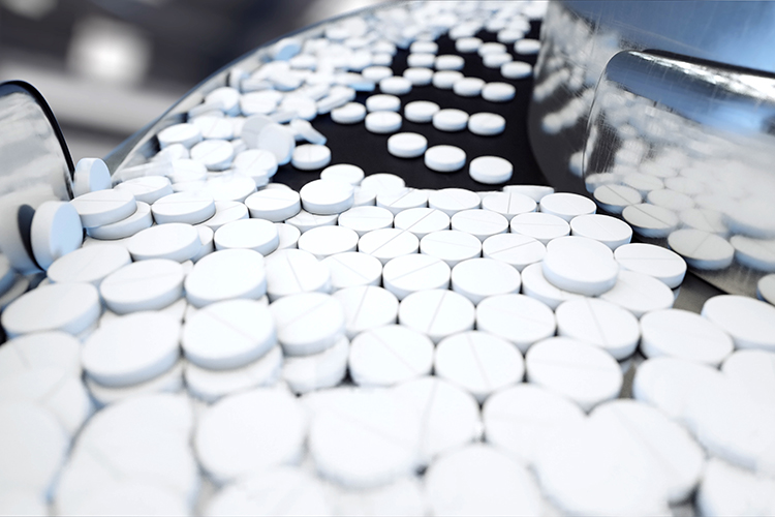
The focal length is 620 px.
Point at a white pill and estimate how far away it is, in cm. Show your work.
Pixel: (365, 438)
Edge pixels: (309, 437), (419, 438)
Apparent size = √((419 - 309)² + (438 - 437)²) = 110 px
Real size ≈ 1.0 cm
Distance from the camera = focal length × real size / apparent size = 620 × 1.0 / 110 = 5.6 cm
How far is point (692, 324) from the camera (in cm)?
6.9
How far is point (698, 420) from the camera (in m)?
0.06
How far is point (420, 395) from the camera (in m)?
0.06
